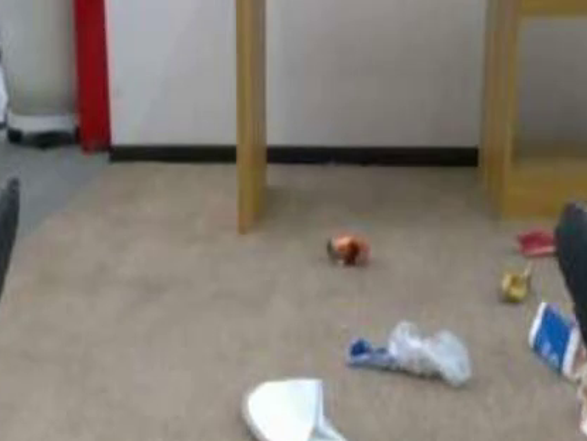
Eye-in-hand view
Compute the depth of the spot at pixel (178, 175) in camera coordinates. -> about 85.7 in
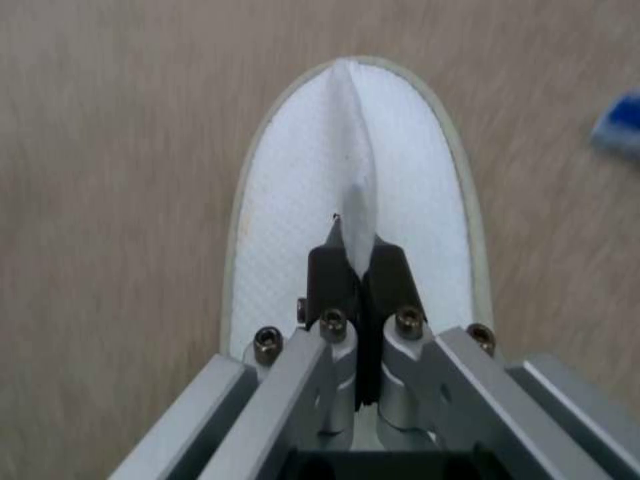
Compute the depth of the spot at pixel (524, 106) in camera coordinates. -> about 9.2 in
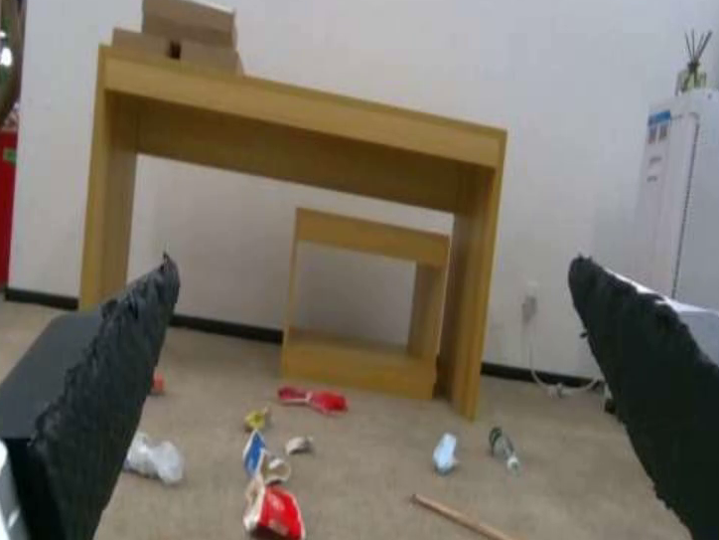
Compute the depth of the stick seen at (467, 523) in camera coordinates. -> about 40.4 in
